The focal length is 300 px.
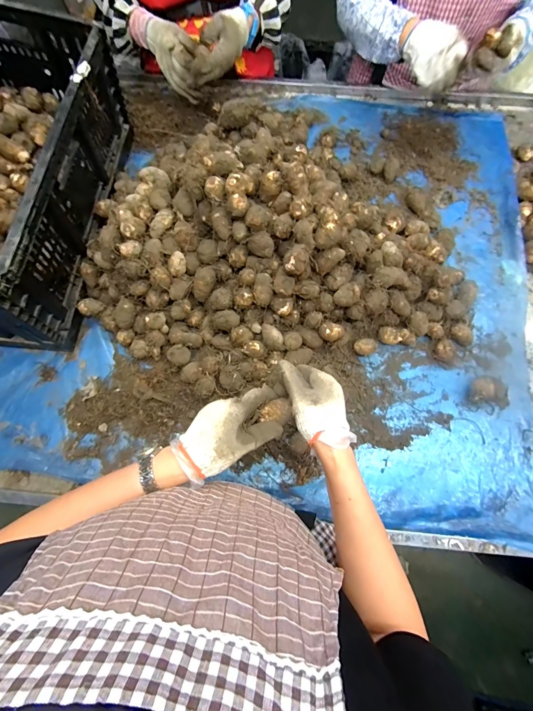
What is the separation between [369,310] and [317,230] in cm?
16.9

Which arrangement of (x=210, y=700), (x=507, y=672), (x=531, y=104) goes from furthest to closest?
(x=507, y=672) > (x=531, y=104) > (x=210, y=700)

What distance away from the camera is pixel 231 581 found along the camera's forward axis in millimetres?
225

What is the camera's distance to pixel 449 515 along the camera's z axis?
50.7 cm

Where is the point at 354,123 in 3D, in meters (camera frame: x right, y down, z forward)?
(0.235, -0.621, 0.802)

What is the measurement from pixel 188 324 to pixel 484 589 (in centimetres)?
140.6

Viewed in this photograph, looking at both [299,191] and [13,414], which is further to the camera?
[13,414]

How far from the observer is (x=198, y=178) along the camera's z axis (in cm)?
49.8

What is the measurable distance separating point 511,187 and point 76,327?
1027 millimetres

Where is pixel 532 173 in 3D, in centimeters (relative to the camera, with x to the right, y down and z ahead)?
(63.9, -43.6, 71.8)

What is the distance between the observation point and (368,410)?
1.849ft

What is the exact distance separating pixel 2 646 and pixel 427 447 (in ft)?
1.904

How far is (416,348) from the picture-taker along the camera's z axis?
23.85 inches

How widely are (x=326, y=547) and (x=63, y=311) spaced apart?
60.5cm

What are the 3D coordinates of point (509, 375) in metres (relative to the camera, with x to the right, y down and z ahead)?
(0.464, 0.039, 0.571)

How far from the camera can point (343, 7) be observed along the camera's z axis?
666 mm

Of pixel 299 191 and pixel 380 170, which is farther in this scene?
pixel 380 170

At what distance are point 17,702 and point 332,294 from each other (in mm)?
554

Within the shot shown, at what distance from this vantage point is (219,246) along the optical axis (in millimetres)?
546

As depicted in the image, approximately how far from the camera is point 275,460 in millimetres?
541

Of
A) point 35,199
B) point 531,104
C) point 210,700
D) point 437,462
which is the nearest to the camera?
point 210,700

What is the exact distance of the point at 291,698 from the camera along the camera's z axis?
0.172 meters

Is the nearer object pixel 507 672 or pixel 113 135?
pixel 113 135
